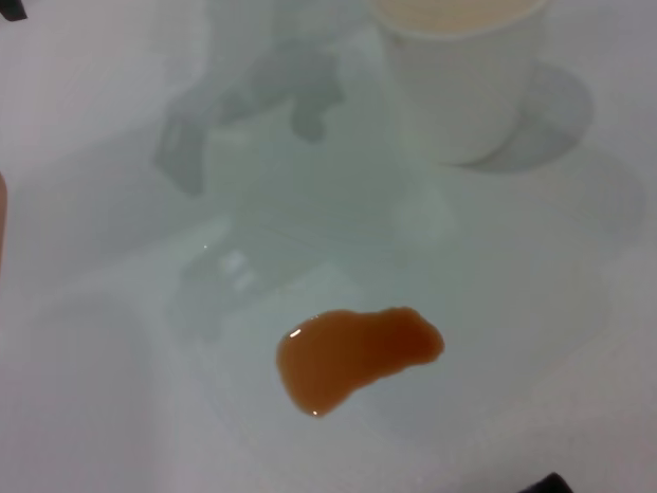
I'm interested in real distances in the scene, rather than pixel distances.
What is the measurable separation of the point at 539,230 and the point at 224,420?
0.160 metres

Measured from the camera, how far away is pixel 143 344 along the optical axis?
28.4 centimetres

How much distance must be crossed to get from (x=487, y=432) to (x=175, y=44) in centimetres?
28.4

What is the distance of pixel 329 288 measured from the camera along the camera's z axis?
28.7cm

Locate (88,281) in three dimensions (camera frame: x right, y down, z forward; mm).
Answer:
(-114, 17, 306)

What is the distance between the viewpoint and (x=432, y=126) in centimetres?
29.7

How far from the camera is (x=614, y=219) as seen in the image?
286 mm

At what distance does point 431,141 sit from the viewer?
0.309m

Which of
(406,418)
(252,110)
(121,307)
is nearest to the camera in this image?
(406,418)

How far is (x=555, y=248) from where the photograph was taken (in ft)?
0.927

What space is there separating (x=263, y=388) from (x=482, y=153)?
15.3 cm

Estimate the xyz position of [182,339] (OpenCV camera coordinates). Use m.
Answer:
(-0.064, 0.041, 0.283)

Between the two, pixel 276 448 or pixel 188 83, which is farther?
pixel 188 83

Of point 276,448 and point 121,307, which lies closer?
point 276,448

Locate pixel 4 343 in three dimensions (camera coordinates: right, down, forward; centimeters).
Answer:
(-14.7, 4.4, 29.5)

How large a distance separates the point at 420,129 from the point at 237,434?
162 mm

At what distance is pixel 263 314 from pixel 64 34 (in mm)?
248

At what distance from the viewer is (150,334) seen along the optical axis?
0.287 meters

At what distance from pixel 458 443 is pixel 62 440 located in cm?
16.0

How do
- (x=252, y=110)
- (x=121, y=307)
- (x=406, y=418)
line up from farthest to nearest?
(x=252, y=110), (x=121, y=307), (x=406, y=418)

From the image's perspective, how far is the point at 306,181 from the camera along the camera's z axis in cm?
32.1

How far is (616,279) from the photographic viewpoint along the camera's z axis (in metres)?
0.271
